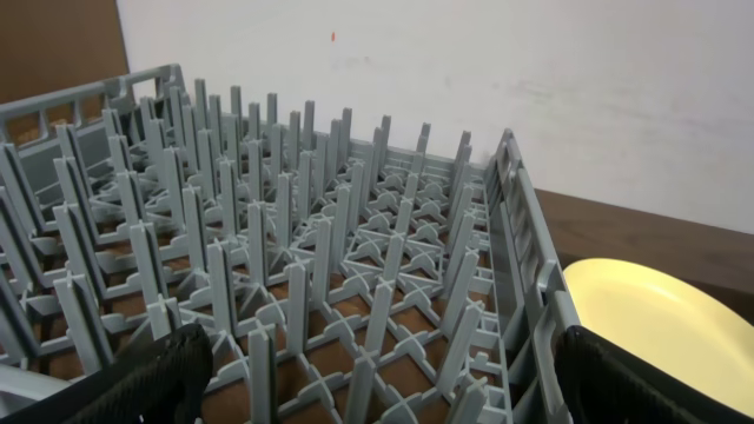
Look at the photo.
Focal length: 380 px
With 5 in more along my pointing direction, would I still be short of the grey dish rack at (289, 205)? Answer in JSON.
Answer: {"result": true}
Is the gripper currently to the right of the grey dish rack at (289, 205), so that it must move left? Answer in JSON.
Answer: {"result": true}
